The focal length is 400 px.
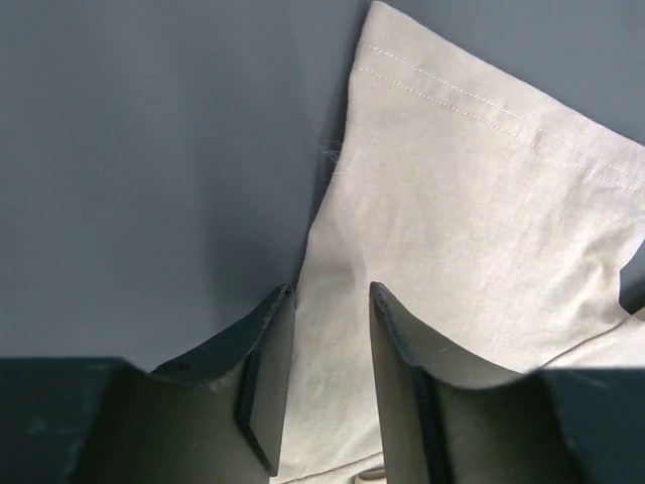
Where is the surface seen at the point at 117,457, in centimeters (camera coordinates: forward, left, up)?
(3.7, 2.0, -2.1)

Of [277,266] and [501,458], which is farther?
[277,266]

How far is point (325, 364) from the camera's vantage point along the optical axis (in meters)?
0.163

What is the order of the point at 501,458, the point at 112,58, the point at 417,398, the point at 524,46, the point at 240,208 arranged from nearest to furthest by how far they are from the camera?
1. the point at 501,458
2. the point at 417,398
3. the point at 112,58
4. the point at 240,208
5. the point at 524,46

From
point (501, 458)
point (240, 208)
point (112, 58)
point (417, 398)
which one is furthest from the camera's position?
point (240, 208)

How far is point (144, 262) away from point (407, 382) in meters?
0.095

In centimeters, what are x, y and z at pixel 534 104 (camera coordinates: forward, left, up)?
(16.9, -9.0, 6.0)

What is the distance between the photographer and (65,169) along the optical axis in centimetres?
11.5

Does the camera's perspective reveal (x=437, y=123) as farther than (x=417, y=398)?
Yes

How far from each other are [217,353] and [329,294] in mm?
78

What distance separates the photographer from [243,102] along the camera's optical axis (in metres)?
0.129

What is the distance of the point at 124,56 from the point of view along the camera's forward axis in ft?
0.376

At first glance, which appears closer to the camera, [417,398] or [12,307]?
[417,398]

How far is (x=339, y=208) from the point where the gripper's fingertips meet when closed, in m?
0.032

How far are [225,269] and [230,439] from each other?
0.081 metres

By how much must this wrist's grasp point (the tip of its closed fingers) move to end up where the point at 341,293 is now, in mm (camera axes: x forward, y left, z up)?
(9, -4, -1)

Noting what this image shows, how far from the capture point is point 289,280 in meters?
0.150

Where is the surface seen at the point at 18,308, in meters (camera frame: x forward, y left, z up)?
(0.119, 0.094, -0.020)

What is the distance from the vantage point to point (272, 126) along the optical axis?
13.4 cm

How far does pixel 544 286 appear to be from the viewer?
0.199 meters

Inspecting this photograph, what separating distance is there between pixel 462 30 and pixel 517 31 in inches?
1.11

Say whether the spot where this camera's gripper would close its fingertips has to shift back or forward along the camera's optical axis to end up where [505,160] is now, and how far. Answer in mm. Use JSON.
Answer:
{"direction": "forward", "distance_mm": 22}

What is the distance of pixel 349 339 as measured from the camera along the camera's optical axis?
0.164m

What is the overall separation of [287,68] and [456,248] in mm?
102

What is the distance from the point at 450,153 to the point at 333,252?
6.3cm

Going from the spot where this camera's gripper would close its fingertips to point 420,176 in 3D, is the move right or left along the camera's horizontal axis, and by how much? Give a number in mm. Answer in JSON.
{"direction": "right", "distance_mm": 37}

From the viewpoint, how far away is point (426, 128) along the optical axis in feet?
0.508
